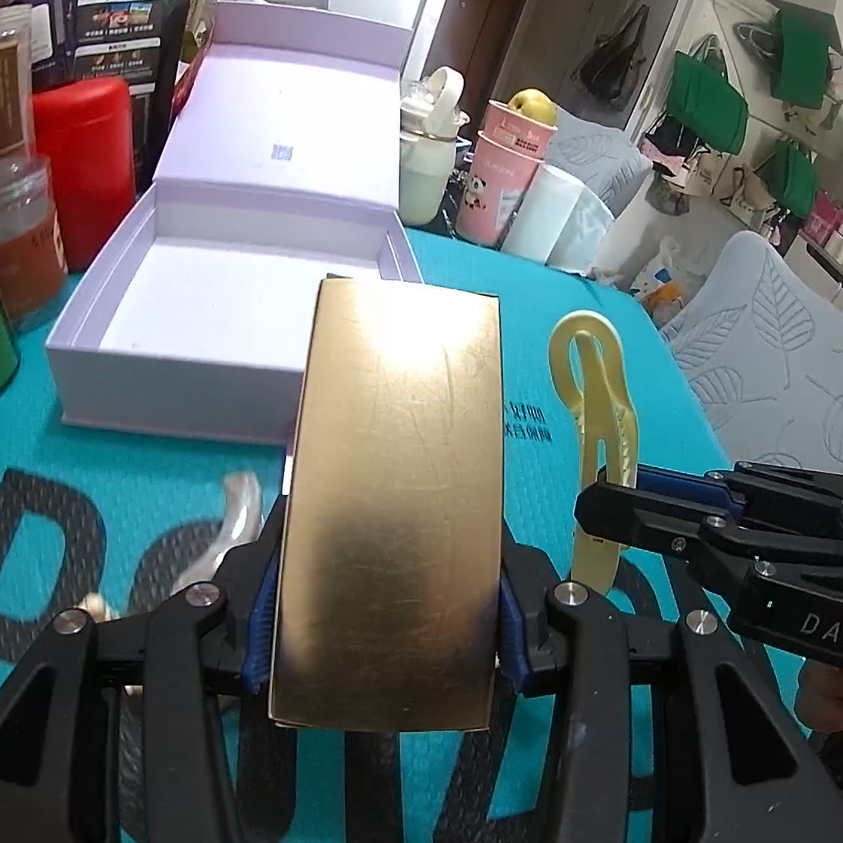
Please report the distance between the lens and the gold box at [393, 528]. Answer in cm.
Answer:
8.5
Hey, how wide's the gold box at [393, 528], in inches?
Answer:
1.7
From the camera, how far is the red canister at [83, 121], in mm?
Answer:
237
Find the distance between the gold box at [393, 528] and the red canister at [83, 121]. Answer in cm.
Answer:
34.5
